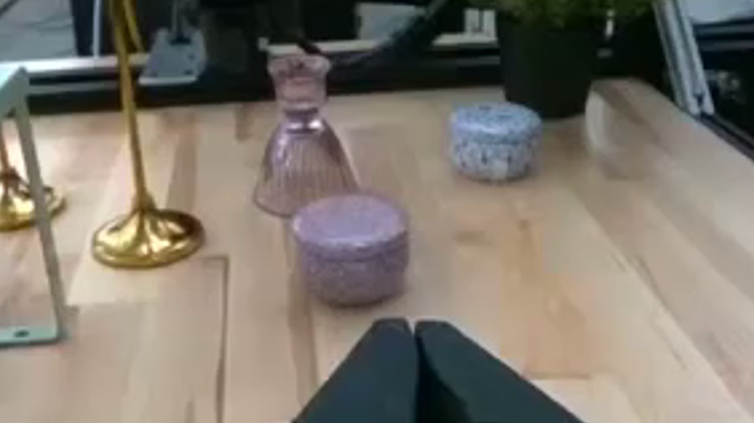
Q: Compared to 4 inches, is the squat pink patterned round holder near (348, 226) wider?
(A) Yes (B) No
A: B
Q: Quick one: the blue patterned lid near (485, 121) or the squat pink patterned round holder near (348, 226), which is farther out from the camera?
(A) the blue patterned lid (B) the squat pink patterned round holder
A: A
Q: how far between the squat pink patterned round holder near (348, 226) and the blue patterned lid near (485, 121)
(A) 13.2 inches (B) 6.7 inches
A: B
